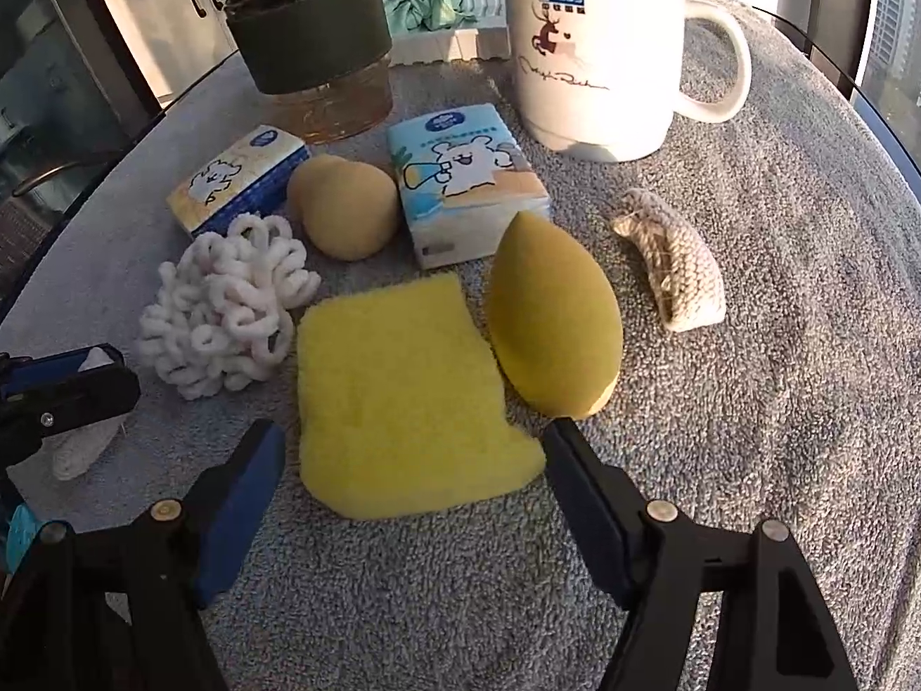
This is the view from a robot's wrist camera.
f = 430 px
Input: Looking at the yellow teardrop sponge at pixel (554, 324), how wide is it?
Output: 4 centimetres
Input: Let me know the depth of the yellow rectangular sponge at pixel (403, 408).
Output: 11 centimetres
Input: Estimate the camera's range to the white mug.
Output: 14 centimetres
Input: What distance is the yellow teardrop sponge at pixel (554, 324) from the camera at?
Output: 11 centimetres
